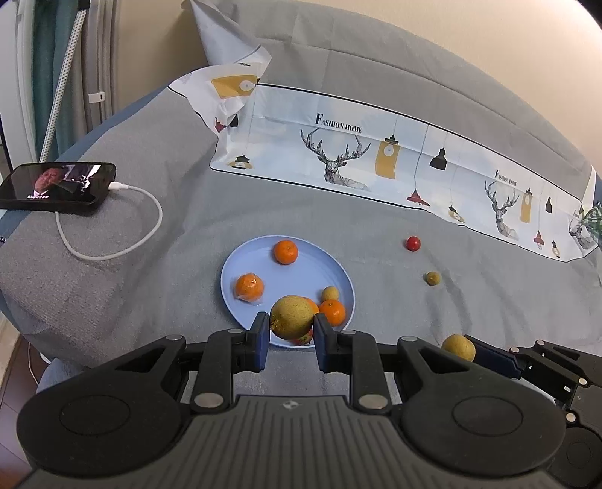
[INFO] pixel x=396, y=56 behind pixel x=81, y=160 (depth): 30.6 centimetres.
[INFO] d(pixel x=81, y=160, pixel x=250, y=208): 32.7 centimetres.
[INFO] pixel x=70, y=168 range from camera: 23.5 centimetres.
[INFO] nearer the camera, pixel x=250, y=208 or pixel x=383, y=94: Pixel x=250, y=208.
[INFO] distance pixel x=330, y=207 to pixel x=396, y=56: 45.4 centimetres.
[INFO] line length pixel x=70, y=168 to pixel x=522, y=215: 121.3 centimetres.
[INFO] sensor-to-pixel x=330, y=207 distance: 59.5 centimetres.
